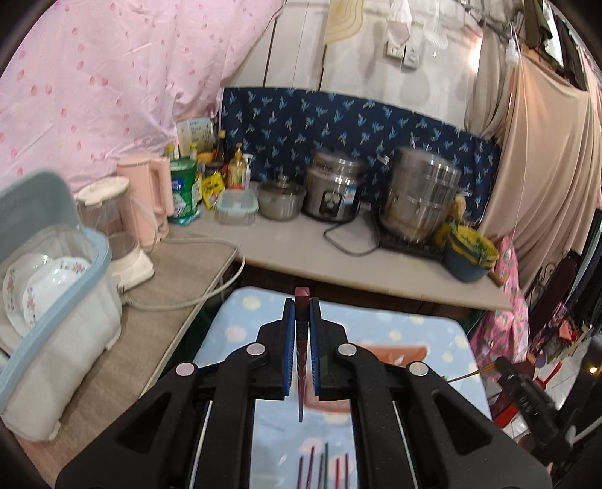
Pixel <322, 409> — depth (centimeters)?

34.5 cm

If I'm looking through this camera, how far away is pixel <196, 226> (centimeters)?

75.2 cm

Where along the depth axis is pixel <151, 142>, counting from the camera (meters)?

0.626 m

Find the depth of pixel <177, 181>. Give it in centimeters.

64.6 cm

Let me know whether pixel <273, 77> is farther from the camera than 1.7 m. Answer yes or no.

no

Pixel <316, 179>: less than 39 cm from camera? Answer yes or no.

no

